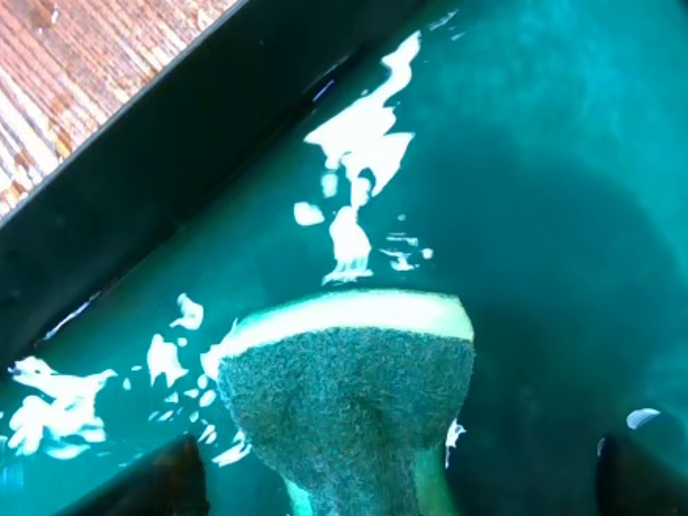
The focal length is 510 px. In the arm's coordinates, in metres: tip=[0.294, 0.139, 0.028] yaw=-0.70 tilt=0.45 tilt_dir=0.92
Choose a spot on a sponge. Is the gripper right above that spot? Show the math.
Sponge: pixel (344, 372)
Where the gripper would land: (400, 437)
Gap right in the image ≈ -0.011 m
Gap up in the image ≈ 0.014 m
Image right, in the arm's axes = (cos(yaw), sin(yaw)) = (cos(-0.70), sin(-0.70)) = (0.765, -0.644)
Image up, in the arm's axes = (-sin(yaw), cos(yaw)) = (0.644, 0.765)
Move = gap right × image right + gap up × image up = -0.011 × (0.765, -0.644) + 0.014 × (0.644, 0.765) = (0.001, 0.018) m
Target = tip + move = (0.294, 0.139) + (0.001, 0.018) = (0.295, 0.157) m
Length of the move = √(0.001² + 0.018²) = 0.018 m
Lined up (within 0.02 m)? 0.018 < 0.02, so yes
